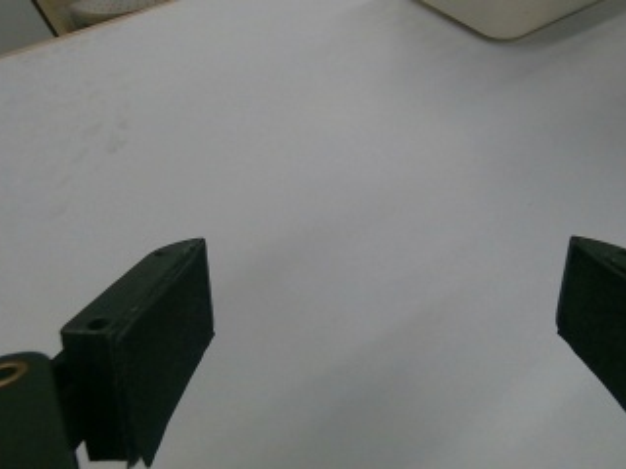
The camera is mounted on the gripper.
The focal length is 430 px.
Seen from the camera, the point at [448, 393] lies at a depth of 15 cm.
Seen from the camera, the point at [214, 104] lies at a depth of 29 cm.
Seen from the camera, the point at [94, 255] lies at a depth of 22 cm.
